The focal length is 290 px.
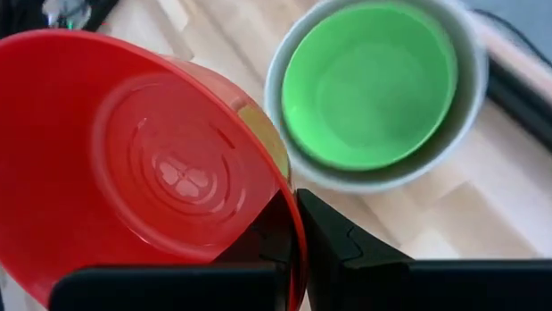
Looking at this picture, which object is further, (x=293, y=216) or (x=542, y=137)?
(x=542, y=137)

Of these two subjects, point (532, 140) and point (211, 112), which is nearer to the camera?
point (211, 112)

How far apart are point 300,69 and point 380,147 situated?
9.2cm

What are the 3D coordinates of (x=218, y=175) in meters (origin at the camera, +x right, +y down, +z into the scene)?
(-0.026, 0.009, 0.128)

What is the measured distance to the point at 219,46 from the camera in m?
0.364

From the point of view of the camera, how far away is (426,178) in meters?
0.245

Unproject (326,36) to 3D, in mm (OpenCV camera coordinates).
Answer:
(41, -96, 235)

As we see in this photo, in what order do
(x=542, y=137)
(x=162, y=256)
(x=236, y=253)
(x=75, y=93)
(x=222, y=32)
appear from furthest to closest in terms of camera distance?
(x=222, y=32), (x=542, y=137), (x=162, y=256), (x=75, y=93), (x=236, y=253)

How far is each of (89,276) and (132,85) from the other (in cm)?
10.0

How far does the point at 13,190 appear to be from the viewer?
11.5 cm

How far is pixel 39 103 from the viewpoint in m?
0.110

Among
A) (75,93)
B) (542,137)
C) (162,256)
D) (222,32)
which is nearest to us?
(75,93)

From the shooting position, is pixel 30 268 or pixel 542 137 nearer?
pixel 30 268

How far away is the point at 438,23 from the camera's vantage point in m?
0.194

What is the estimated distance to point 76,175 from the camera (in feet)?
0.425

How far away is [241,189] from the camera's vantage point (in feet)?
0.418

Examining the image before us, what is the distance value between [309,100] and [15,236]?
0.701ft

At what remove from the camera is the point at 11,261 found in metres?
0.111

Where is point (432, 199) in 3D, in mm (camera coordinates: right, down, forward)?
(130, 37, 240)

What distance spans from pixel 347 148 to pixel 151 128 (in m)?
0.166

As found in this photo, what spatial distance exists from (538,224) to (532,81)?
0.107 metres

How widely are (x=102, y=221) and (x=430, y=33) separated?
0.227 metres

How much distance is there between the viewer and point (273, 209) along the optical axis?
8.5 cm
